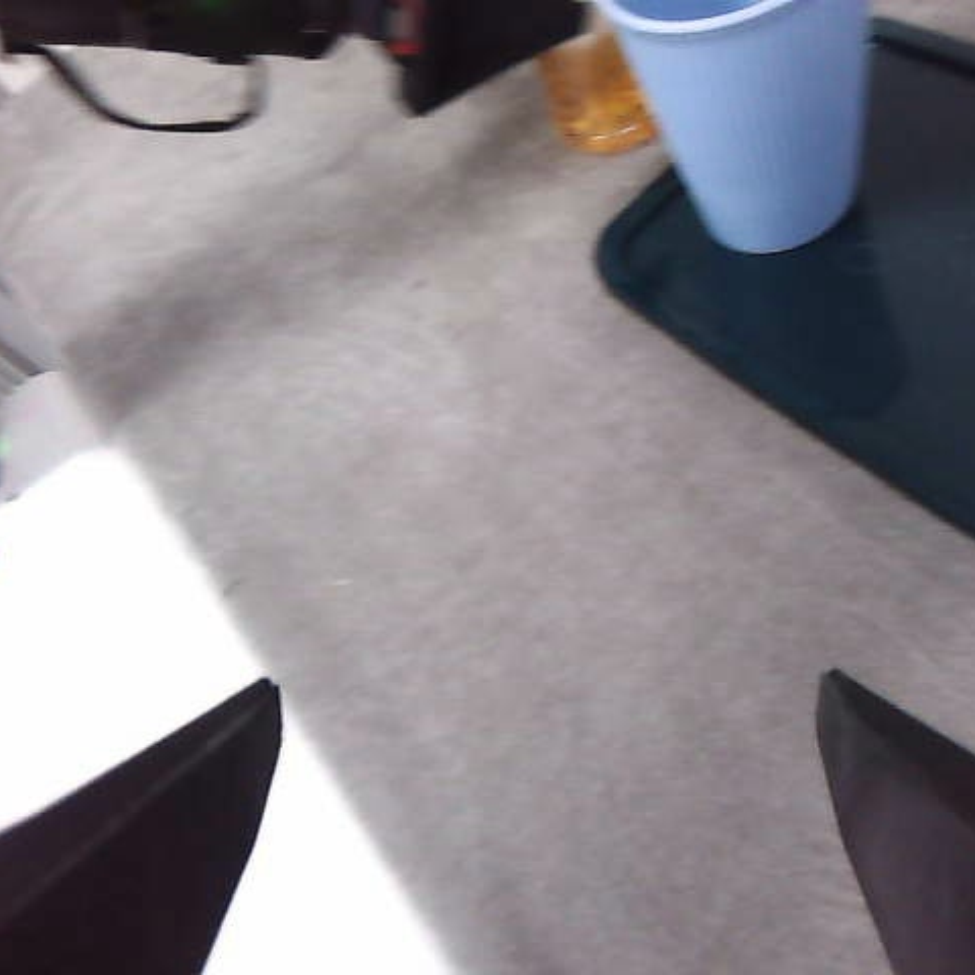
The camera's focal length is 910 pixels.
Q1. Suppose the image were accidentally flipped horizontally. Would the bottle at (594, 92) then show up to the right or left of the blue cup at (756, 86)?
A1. Right.

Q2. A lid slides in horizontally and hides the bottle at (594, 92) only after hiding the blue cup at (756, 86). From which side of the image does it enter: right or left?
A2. Right.

